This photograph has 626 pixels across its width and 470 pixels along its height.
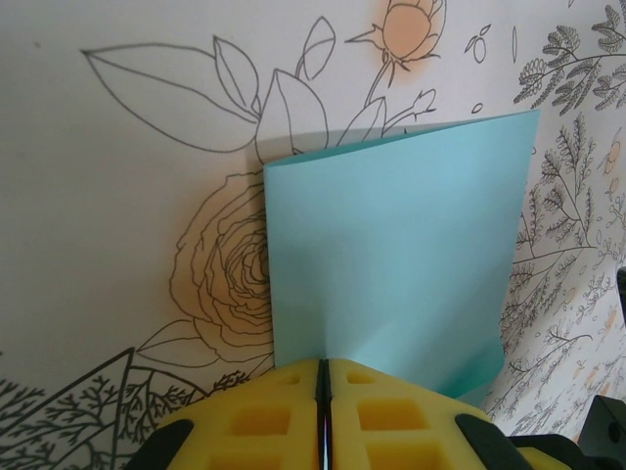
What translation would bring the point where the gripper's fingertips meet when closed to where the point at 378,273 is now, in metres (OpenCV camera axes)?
(0.013, -0.025, 0.000)

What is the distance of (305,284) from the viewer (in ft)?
0.267

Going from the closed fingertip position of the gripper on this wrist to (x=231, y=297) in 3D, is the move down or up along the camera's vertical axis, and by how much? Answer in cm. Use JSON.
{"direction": "up", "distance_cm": 2.3}

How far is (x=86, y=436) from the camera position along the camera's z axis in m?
0.065

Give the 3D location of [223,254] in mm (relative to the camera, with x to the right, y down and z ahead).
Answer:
(-17, 3, 69)

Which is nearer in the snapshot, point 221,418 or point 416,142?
point 221,418

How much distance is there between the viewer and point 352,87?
7.3 centimetres

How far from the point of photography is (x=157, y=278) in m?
0.063

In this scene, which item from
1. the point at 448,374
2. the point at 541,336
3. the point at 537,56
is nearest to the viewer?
the point at 537,56

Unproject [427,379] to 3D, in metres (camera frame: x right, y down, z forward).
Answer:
(0.037, 0.048, 0.127)

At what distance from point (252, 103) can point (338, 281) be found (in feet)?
0.142

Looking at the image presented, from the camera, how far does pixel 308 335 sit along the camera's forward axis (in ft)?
0.286

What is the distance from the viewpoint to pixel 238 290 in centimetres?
7.3

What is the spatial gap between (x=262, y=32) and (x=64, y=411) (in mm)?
69

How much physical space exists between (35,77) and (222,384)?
0.201ft

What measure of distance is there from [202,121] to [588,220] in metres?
0.174

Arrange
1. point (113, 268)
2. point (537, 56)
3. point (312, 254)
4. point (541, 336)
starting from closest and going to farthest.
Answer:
point (113, 268) → point (312, 254) → point (537, 56) → point (541, 336)

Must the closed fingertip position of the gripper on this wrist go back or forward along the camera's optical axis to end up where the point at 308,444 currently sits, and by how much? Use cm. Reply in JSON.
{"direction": "back", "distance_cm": 3.6}

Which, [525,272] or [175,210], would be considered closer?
[175,210]

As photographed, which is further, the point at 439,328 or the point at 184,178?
the point at 439,328

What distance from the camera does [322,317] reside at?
88 millimetres

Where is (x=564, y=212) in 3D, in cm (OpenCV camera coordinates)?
(9.8, -0.9, 14.9)

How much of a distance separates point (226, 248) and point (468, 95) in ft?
0.227

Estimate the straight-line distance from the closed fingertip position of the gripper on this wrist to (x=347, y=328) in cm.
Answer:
1.3

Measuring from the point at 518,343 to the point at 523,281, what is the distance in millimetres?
35

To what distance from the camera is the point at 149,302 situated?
64mm

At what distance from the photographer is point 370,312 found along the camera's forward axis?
0.097 metres
